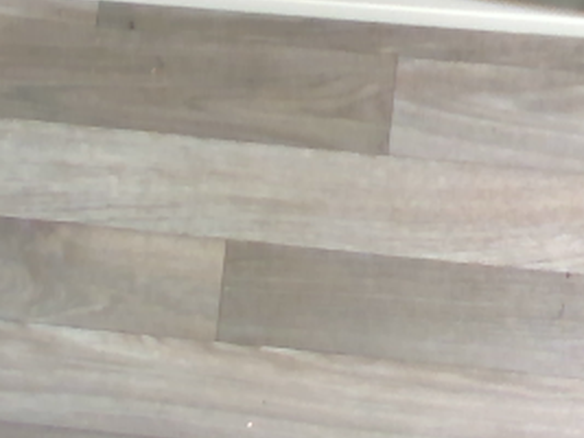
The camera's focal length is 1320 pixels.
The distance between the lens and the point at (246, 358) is 0.864 meters.
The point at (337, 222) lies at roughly 0.880 meters from the camera.
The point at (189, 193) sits 0.874 meters from the camera.
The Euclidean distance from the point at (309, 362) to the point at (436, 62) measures 0.215 meters.
